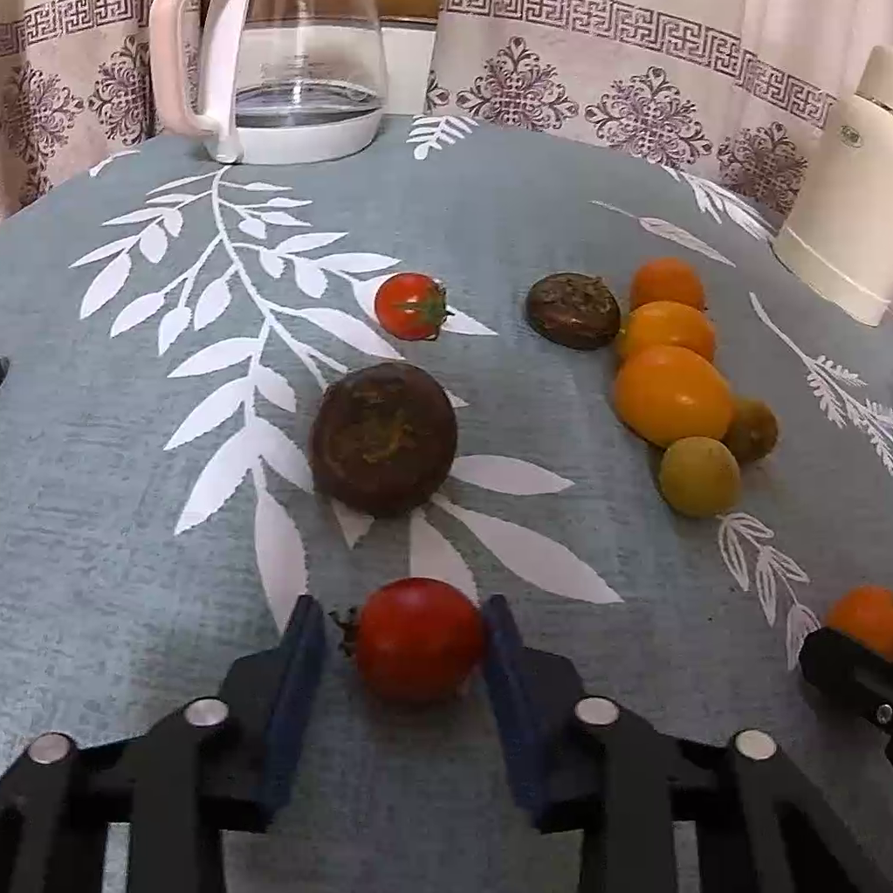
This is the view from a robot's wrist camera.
Estimate, in the real 3D scene, the distance from the red tomato at (421, 639) to the dark brown fruit at (386, 438). Use cm.
Answer:
5.7
Does the small tomato at (411, 306) measure less than 6.2 cm from side to side?
Answer:
yes
whats closer to the camera the small tomato at (411, 306) or the red tomato at (421, 639)
Answer:
red tomato
How far back from the lens is the dark brown fruit, in cm?
Answer:
14.2
